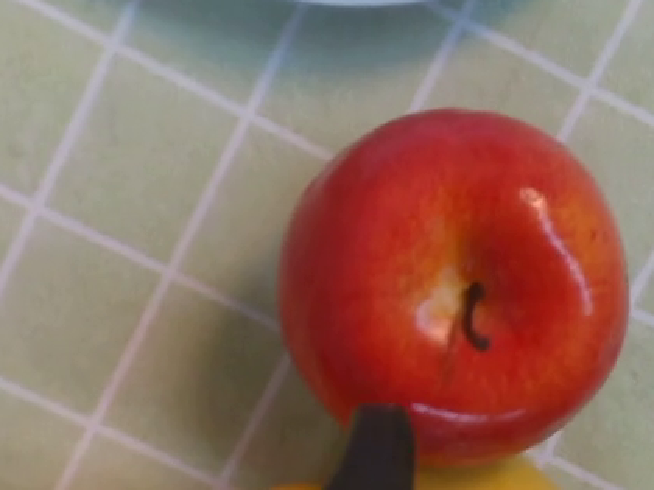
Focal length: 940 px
### From the camera, how far is the spot at pixel column 544, row 456? Round it. Reply in plain English.
From where the picture was taken, the spot at pixel column 544, row 456 is about 0.27 metres away.

### What is the true 3D distance from the spot at pixel column 182, row 215 to the spot at pixel column 201, row 319? Round it. Reply in plain English.
The direct distance between the spot at pixel column 182, row 215 and the spot at pixel column 201, row 319 works out to 0.03 metres.

### Quick one: depth of the spot at pixel column 408, row 100? Round it. Reply in plain English.
The spot at pixel column 408, row 100 has a depth from the camera of 0.26 metres.

### I need the actual distance from the spot at pixel column 282, row 31 to the spot at pixel column 544, row 456, not the on-screen one. Round it. Reply in plain English.
Taking depth into account, the spot at pixel column 282, row 31 and the spot at pixel column 544, row 456 are 0.14 metres apart.

### depth of the spot at pixel column 101, row 98
Round it. Reply in plain English.
The range from the camera to the spot at pixel column 101, row 98 is 0.26 metres.

### Looking at this photo, what's the depth of the spot at pixel column 19, row 479? Round it. Reply in plain English.
The distance between the lens and the spot at pixel column 19, row 479 is 0.27 metres.

### Determine whether the spot at pixel column 182, row 215 is located at a distance greater than 0.33 metres from the camera.
no

### distance from camera to the spot at pixel column 282, row 31? Round it. Reply in plain English.
The estimated depth of the spot at pixel column 282, row 31 from the camera is 0.26 metres.

